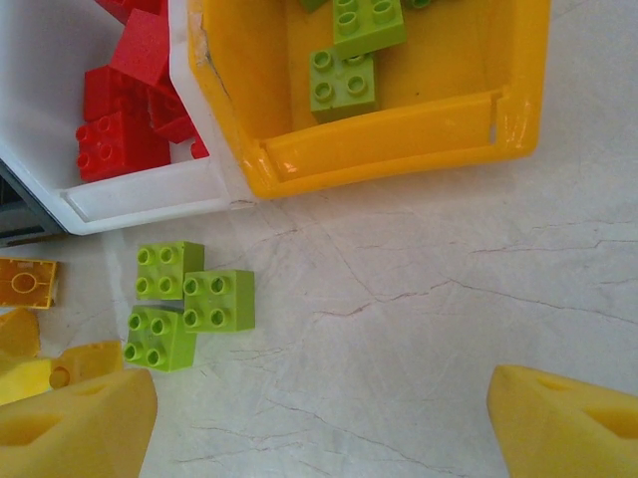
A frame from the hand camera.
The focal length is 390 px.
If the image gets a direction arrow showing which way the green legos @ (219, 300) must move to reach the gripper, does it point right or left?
Right
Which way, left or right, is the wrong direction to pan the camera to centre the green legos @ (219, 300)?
Right
